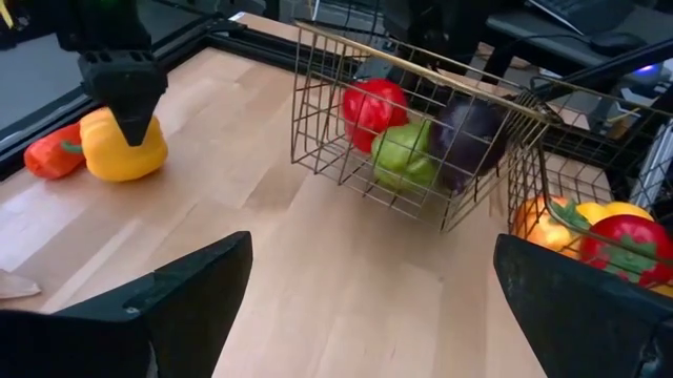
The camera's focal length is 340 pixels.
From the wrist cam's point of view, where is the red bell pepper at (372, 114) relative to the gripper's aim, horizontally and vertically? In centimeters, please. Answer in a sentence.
Depth aside, aligning with the red bell pepper at (372, 114) needs a move of 2.2 cm to the right and 1.2 cm up.
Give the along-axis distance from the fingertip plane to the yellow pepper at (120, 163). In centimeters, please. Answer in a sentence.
Depth-wise, along the approach, the yellow pepper at (120, 163) lies in front of the fingers by 23.8 cm.
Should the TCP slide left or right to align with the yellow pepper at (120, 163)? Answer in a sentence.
To grasp the yellow pepper at (120, 163), the jaws have to slide left.
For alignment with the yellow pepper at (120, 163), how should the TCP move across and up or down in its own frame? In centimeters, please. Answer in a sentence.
The alignment correction needed for the yellow pepper at (120, 163) in the gripper's frame is 23.6 cm to the left and 3.5 cm down.
